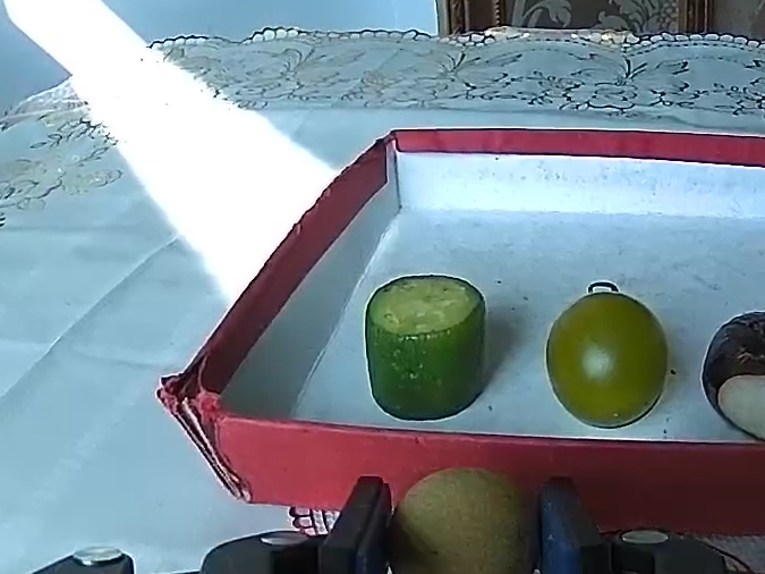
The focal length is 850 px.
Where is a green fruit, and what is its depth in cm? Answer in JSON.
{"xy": [606, 345], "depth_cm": 21.2}
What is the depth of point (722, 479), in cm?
17.2
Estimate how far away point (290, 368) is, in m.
0.243
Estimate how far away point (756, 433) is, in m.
0.209
